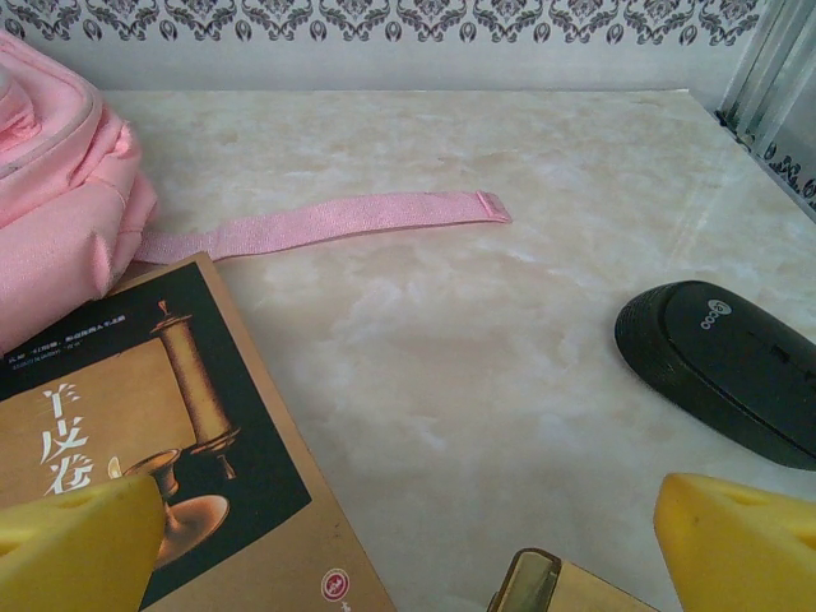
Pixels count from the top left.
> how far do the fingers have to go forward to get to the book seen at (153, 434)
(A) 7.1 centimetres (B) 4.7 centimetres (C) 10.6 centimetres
(A) 7.1 centimetres
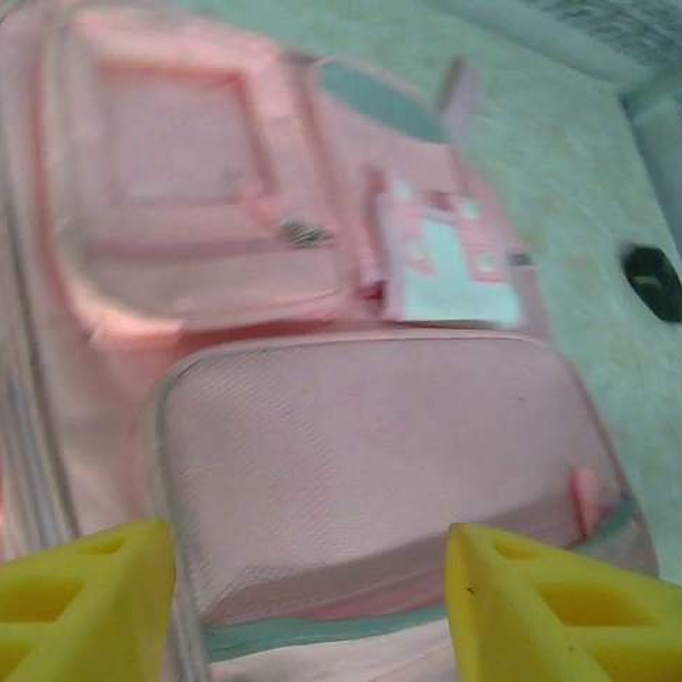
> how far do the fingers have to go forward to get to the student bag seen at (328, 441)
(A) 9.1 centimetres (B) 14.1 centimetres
(A) 9.1 centimetres
